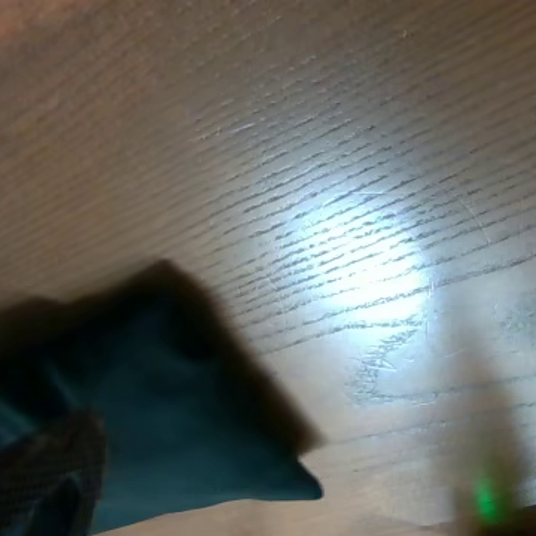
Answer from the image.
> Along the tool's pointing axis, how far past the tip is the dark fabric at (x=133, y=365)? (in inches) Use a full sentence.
The forward offset of the dark fabric at (x=133, y=365) from the gripper's fingertips along the gripper's pointing direction is 4 in.
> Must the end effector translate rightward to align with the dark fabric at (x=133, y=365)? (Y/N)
N
